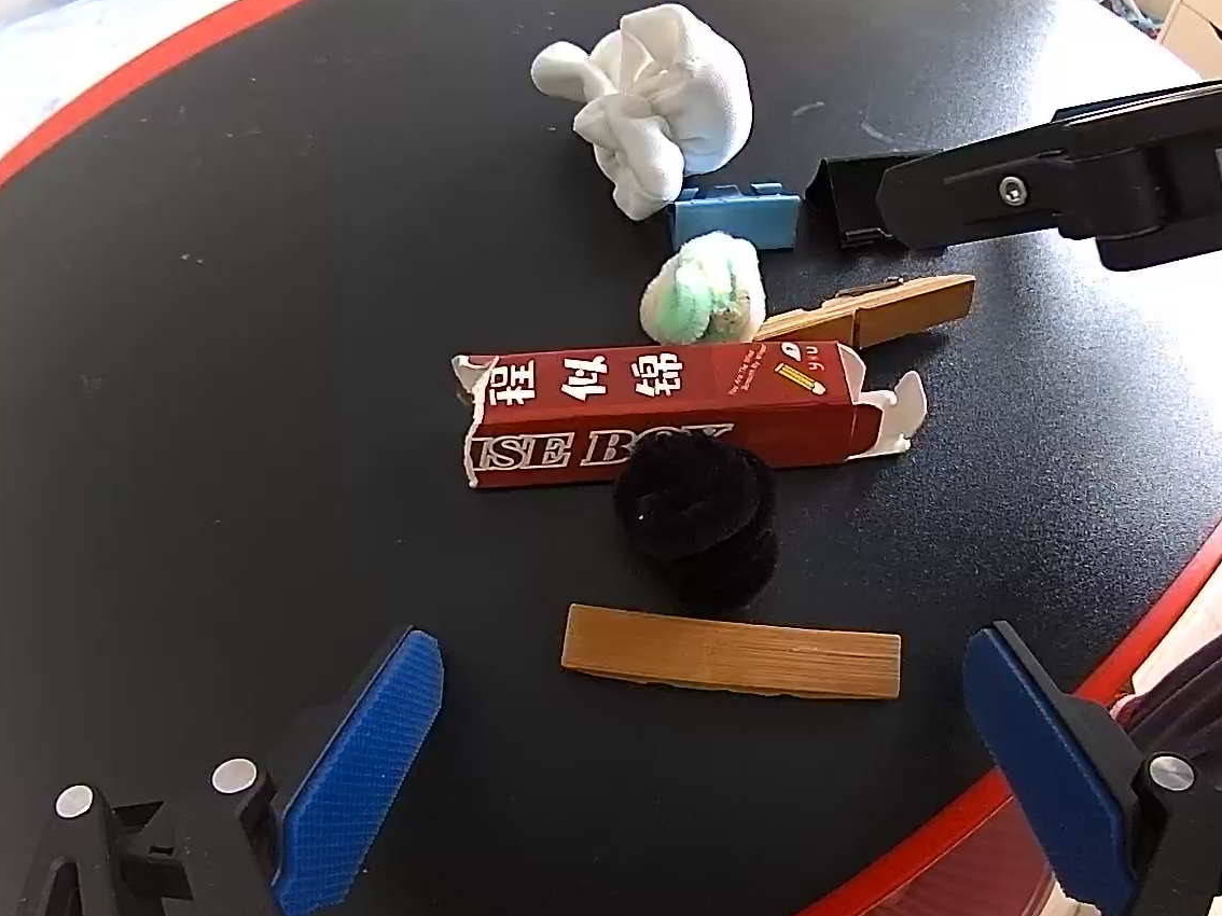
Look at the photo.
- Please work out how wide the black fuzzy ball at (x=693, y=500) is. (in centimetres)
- About 3.3 cm
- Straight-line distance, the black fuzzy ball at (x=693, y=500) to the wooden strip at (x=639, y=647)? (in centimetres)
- About 2.7 cm
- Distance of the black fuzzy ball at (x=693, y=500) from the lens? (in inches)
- About 4.4 in
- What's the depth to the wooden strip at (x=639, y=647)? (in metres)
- About 0.111 m
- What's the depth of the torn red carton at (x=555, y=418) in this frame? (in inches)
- About 4.7 in
